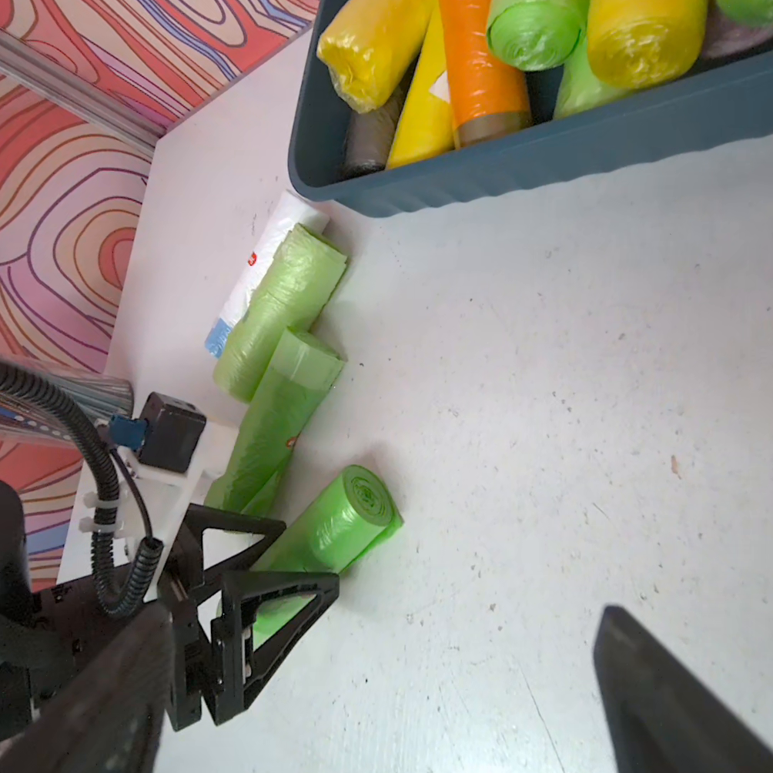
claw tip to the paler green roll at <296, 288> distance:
0.320 m.
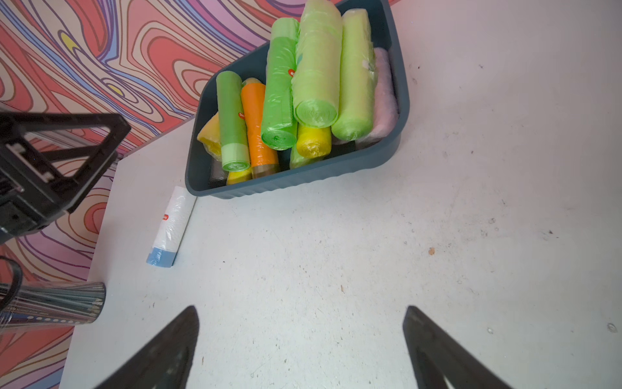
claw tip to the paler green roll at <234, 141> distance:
0.286 m.
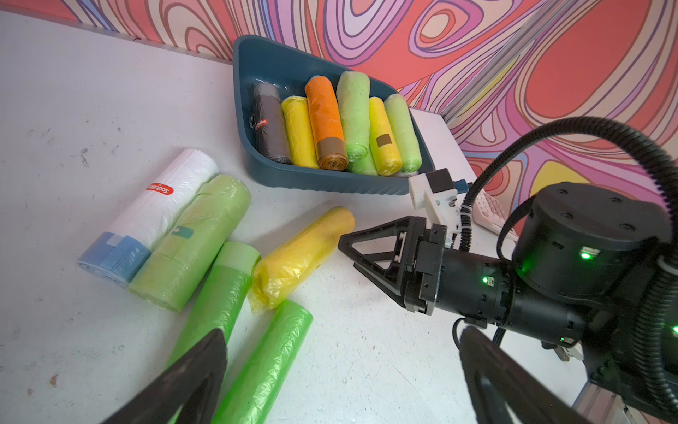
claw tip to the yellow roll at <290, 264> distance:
0.174 m.
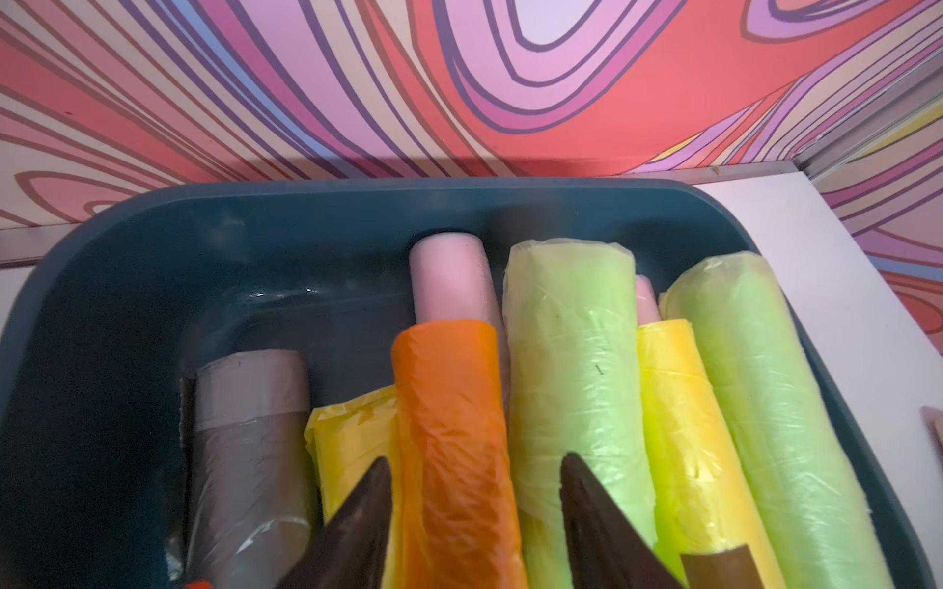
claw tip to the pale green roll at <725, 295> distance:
0.152 m.
